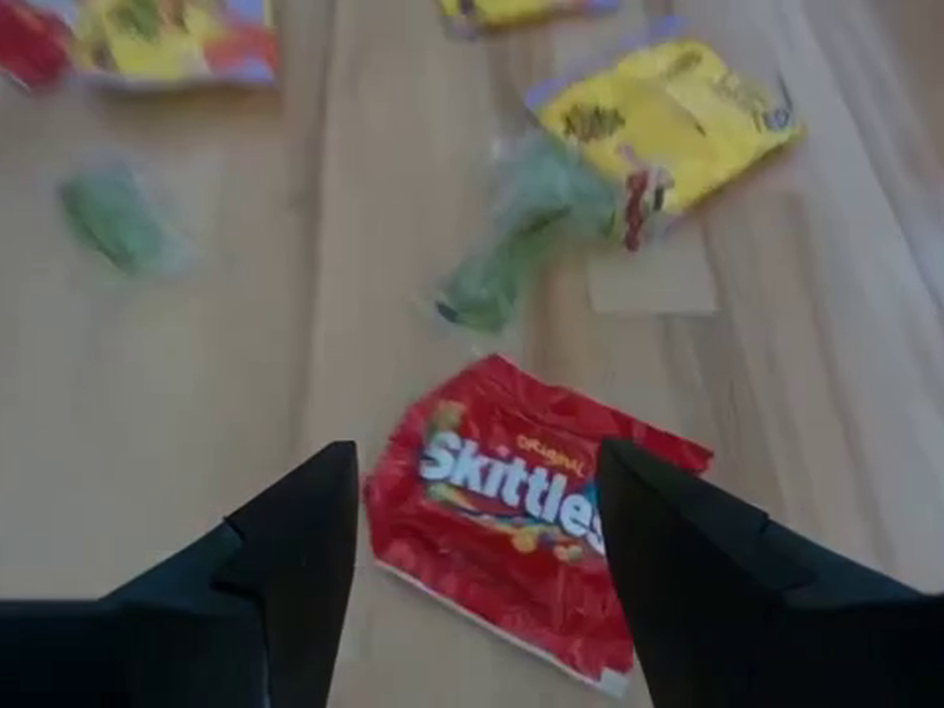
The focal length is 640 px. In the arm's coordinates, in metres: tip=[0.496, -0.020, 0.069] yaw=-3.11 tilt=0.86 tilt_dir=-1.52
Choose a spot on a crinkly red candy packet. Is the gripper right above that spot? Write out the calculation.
Crinkly red candy packet: pixel (482, 500)
Spot straight below the gripper: (449, 555)
Offset right in the image ~ 0.009 m
Offset up in the image ~ 0.015 m
Image right, in the arm's axes = (cos(yaw), sin(yaw)) = (cos(-3.11), sin(-3.11)) = (-1.000, -0.032)
Image up, in the arm's axes = (-sin(yaw), cos(yaw)) = (0.032, -1.000)
Move = offset right * image right + offset up * image up = 0.009 * (-1.000, -0.032) + 0.015 * (0.032, -1.000) = (-0.009, -0.015) m
New position = tip + move = (0.496, -0.020) + (-0.009, -0.015) = (0.487, -0.035) m
Distance to move = sqrt((-0.009)**2 + (-0.015)**2) = 0.017 m
Lined up (within 0.02 m)? 0.017 < 0.02, so yes
